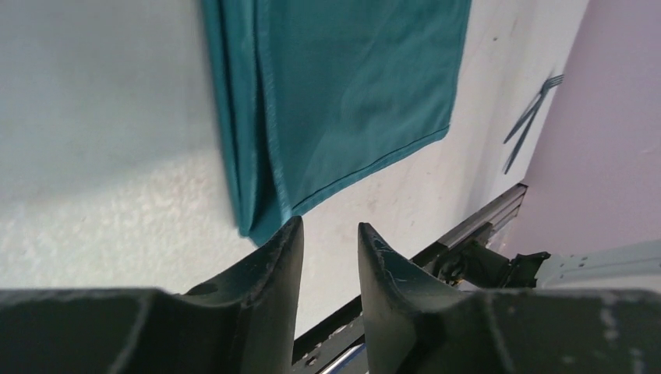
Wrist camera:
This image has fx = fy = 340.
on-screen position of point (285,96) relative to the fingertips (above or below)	above
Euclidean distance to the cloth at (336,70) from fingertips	100 millimeters
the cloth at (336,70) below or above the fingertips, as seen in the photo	above
